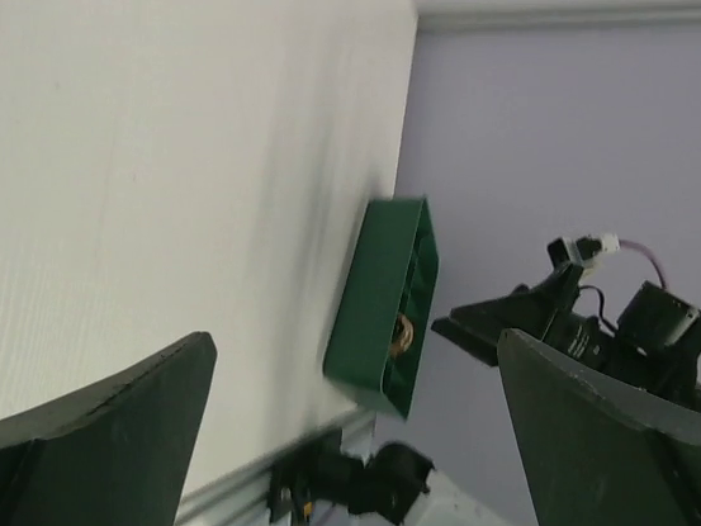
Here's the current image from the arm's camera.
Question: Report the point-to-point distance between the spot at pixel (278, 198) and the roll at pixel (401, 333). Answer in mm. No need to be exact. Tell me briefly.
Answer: 278 mm

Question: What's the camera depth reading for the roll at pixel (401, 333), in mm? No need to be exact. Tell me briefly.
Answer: 667 mm from the camera.

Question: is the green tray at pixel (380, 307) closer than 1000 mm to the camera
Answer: yes

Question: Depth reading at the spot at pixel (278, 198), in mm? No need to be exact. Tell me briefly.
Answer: Depth: 485 mm.

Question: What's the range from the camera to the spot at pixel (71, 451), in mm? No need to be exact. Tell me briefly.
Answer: It's roughly 76 mm from the lens.

